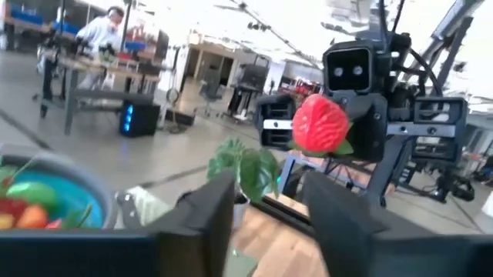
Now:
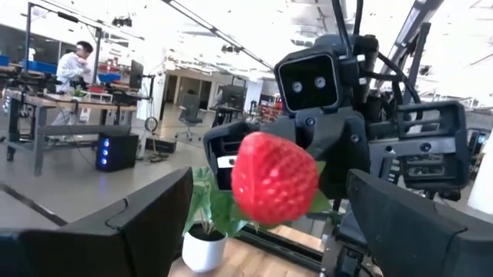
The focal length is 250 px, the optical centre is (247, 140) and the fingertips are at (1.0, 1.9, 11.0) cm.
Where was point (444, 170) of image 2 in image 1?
[444, 151]
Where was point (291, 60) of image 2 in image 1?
[337, 49]
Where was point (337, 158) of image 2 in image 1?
[361, 128]
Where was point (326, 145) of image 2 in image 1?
[353, 117]
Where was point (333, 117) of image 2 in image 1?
[363, 98]
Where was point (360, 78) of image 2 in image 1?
[391, 71]
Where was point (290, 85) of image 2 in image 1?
[332, 69]
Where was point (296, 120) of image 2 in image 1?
[333, 98]
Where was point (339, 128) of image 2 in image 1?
[366, 107]
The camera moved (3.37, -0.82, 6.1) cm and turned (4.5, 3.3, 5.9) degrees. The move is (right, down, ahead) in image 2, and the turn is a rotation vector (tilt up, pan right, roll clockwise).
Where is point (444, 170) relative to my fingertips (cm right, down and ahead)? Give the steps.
Match in image 1: (444, 151)
Lens distortion: small, but there's too little parallax to triangulate reliably
Depth ≈ 16.8 cm
Right of the camera ≈ 13.4 cm
Down from the camera ≈ 2.0 cm
Offset = (right, down, depth) − fingertips = (13.4, 2.0, 16.8) − (1.0, 1.9, 11.0) = (12.4, 0.1, 5.8) cm
Would the fingertips close on that exact spot? no
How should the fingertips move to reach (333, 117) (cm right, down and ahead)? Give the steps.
Match in image 1: (363, 98)
Lens distortion: small
With the camera's turn undone = (363, 98) rotated by (-4.5, -3.3, -5.9) degrees = (341, 108)
Disparity in y = 108 − 117 = -9 px, too small to triangulate
Depth ≈ 18.2 cm
Right of the camera = (x − centre x) × depth / focal length = (333 − 247) × 18.2 / 250 = 6.3 cm
Down from the camera = (y − centre y) × depth / focal length = (117 − 140) × 18.2 / 250 = -1.7 cm
Offset = (right, down, depth) − fingertips = (6.3, -1.7, 18.2) − (1.0, 1.9, 11.0) = (5.3, -3.6, 7.2) cm
Would the fingertips close on that exact spot? no
